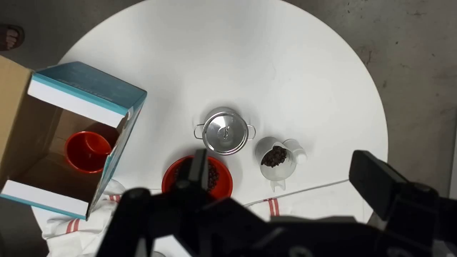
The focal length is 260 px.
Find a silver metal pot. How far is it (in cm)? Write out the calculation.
Location: (226, 127)
Opposite edges: (209, 149), (239, 115)
Apparent size = sqrt((239 - 209)^2 + (149 - 115)^2) = 45 px
Actual size ≈ 9.7 cm
Depth = focal length * actual size / apparent size = 260 * 9.7 / 45 = 56.0 cm
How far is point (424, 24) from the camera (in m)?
1.392
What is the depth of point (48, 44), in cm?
120.4
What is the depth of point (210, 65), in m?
0.571
